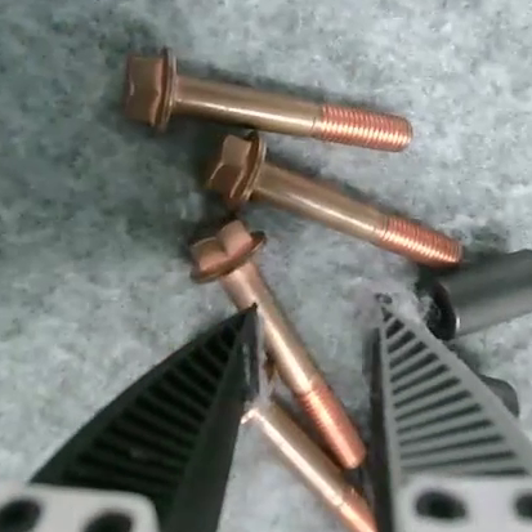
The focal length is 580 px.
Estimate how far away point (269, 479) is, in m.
0.148
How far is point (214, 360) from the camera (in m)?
0.113
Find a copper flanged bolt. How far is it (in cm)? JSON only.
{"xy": [157, 93], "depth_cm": 12.7}
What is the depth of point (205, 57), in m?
0.142
